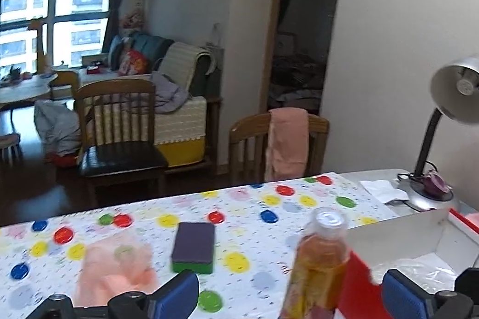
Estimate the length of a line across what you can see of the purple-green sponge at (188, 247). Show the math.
Actual span: about 7.0 cm
Opposite edges: (173, 246), (215, 249)
Apparent span = sqrt((215 - 173)^2 + (249 - 246)^2) = 42 px
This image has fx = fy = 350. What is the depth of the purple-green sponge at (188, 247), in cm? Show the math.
Distance = focal length * actual span / apparent span = 350 * 7.0 / 42 = 58.3 cm
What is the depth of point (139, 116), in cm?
176.2
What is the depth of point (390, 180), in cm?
94.3
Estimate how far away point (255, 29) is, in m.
2.094
